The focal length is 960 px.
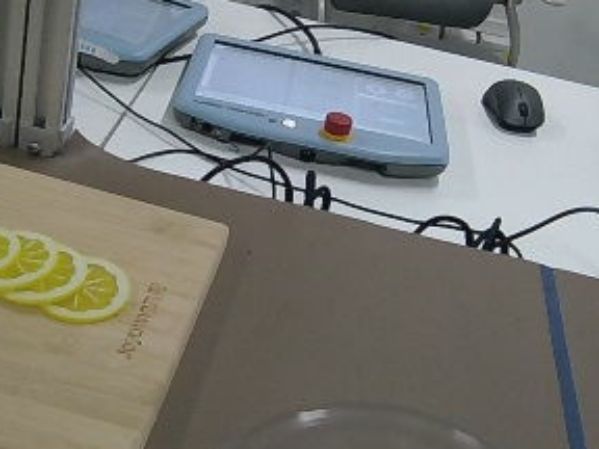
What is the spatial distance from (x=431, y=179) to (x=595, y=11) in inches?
68.54

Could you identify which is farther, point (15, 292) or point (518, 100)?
point (518, 100)

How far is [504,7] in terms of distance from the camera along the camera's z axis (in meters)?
2.41

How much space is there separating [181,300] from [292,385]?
8.2 cm

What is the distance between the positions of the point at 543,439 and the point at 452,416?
0.05 m

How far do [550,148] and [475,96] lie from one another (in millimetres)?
133

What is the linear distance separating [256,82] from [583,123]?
0.45 m

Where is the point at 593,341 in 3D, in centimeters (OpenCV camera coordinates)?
(19.8, 7.9, 66.1)

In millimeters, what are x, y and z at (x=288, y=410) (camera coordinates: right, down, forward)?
(-7, 103, 540)

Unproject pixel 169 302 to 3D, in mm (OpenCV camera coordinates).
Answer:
(-77, 46, 568)

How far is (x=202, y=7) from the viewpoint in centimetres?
122.0

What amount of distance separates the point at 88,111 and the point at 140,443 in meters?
0.58

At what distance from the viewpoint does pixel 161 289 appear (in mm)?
575

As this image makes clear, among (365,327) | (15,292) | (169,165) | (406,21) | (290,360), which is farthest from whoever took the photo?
(406,21)

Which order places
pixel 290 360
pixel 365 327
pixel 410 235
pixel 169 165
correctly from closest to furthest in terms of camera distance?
pixel 290 360, pixel 365 327, pixel 410 235, pixel 169 165

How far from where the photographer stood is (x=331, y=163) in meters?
1.00

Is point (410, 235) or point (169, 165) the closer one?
point (410, 235)

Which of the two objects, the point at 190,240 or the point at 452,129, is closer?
the point at 190,240

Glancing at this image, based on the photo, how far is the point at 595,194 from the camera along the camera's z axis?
1086 mm

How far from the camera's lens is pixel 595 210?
102.6 cm

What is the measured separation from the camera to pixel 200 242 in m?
0.63

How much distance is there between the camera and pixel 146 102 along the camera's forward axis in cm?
104.1

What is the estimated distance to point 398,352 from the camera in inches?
23.81
